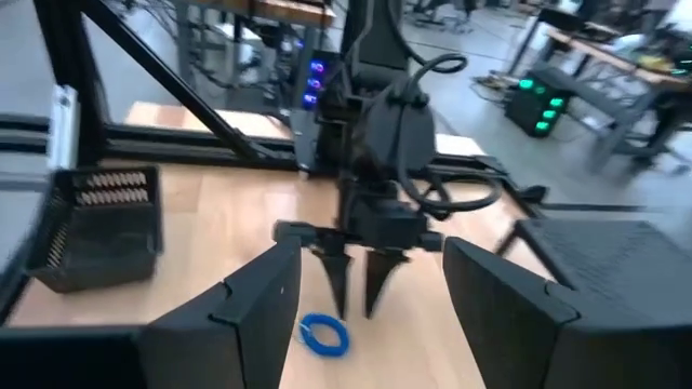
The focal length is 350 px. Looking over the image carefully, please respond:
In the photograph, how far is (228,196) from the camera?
0.508 metres

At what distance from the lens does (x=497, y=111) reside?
341.0 centimetres

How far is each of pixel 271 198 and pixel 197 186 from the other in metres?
0.108

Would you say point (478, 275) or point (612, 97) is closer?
point (478, 275)

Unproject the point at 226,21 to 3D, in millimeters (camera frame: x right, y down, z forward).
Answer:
(-1005, -1472, 3003)

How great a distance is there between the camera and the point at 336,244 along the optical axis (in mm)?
350

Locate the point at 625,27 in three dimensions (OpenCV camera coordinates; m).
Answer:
(2.357, -1.382, 2.922)

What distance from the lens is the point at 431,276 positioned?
0.477m

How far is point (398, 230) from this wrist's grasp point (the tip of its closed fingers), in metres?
0.214

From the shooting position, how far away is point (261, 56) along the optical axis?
2734 mm

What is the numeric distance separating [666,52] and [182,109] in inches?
137.27

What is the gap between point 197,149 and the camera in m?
0.549

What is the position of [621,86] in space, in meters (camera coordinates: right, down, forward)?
(2.289, -0.873, 2.880)

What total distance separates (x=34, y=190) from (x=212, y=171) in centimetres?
21.4

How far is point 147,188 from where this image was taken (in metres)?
0.451

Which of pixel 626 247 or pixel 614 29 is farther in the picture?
pixel 614 29

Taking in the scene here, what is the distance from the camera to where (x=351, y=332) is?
15.16 inches

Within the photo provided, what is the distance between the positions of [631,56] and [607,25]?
1.601ft

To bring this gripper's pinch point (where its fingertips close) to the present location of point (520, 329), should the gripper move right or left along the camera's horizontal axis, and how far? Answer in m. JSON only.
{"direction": "right", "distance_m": 0.025}

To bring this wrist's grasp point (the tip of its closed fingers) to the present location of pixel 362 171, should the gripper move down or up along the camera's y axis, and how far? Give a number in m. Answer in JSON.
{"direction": "up", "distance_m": 0.038}

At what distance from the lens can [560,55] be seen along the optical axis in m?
3.427

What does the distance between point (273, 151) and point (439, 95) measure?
3.159m

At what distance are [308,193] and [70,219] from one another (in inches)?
11.94

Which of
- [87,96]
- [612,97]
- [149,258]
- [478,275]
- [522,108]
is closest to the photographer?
[478,275]

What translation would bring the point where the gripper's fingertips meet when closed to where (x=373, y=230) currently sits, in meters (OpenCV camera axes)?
(0.016, 0.015, 0.207)

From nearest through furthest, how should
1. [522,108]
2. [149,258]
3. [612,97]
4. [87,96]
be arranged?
[149,258] < [87,96] < [612,97] < [522,108]

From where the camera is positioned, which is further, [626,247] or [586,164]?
[586,164]
